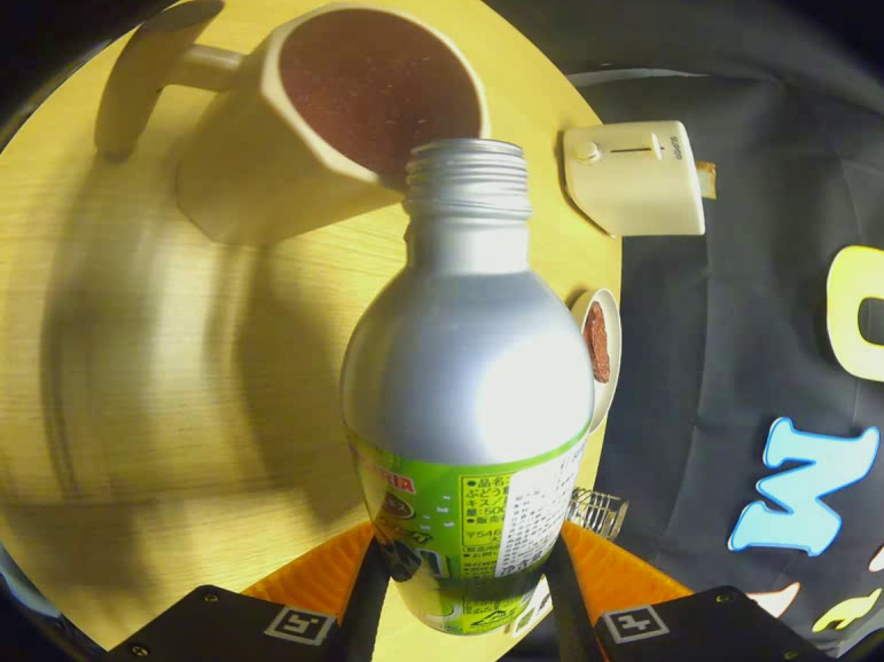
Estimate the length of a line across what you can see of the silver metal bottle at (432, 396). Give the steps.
Real size ≈ 5.8 cm
Edge pixels: (345, 417), (592, 358)
Size in the image = √((592 - 345)² + (417 - 358)²) = 254 px
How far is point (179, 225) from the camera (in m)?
0.126
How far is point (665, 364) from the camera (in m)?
0.663
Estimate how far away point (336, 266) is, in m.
0.200
